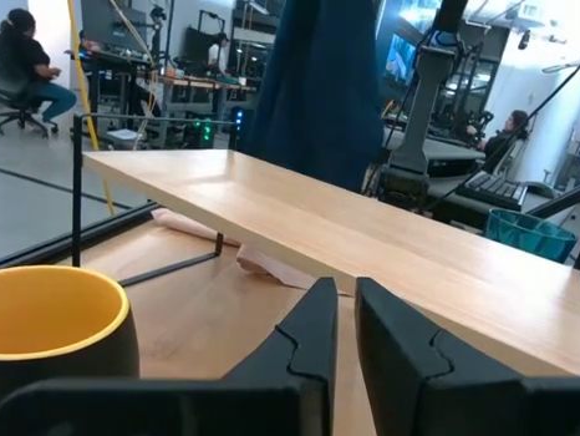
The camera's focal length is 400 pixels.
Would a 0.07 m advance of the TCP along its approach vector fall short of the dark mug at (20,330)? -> yes
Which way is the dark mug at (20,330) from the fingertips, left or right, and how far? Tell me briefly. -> From here, 0.178 m left.
